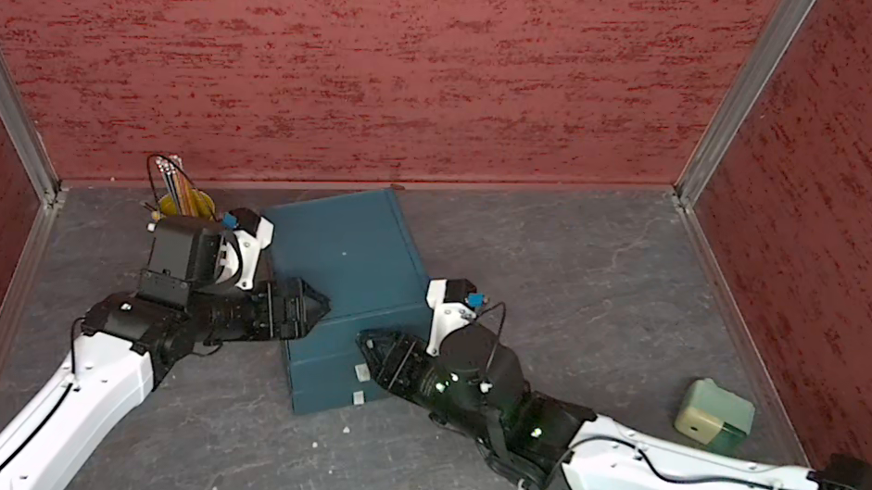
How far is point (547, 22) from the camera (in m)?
1.012
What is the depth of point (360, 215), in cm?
89.8
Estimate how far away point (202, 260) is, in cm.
64.4
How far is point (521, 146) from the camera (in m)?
1.206
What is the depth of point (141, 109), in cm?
114.0
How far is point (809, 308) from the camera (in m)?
0.962
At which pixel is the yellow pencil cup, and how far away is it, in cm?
(195, 204), 106.7 cm
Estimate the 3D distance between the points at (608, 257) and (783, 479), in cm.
69.5
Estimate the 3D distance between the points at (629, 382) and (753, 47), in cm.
55.1
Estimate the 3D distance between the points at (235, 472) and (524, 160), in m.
0.745
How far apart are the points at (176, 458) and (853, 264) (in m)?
0.933
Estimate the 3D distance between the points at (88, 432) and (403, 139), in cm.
81.8
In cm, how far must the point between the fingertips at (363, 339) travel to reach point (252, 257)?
17.4
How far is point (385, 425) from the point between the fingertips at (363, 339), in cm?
19.4
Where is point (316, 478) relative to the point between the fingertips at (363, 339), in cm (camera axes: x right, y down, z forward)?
-6.0, 19.6, 8.4
